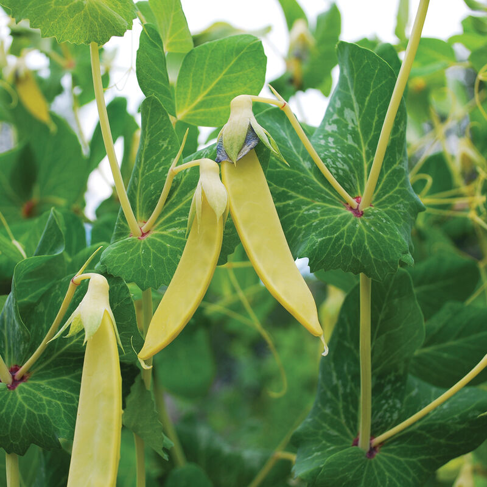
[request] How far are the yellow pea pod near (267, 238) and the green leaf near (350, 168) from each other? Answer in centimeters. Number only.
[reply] 7
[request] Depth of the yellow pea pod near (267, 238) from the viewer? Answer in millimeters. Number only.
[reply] 239
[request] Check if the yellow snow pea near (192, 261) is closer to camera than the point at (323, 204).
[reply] Yep.
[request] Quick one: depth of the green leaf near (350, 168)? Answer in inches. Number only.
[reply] 11
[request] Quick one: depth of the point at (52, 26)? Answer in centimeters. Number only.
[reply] 26
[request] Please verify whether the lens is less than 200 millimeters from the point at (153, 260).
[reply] Nope.
